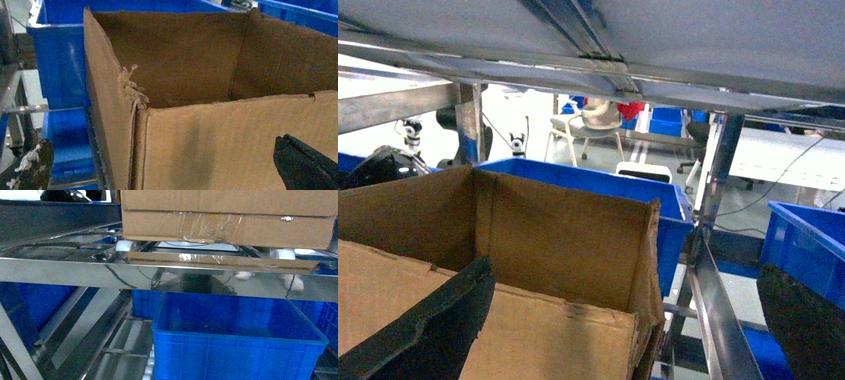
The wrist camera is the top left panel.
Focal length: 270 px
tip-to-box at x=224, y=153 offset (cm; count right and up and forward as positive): 5.1, -7.4, 7.0
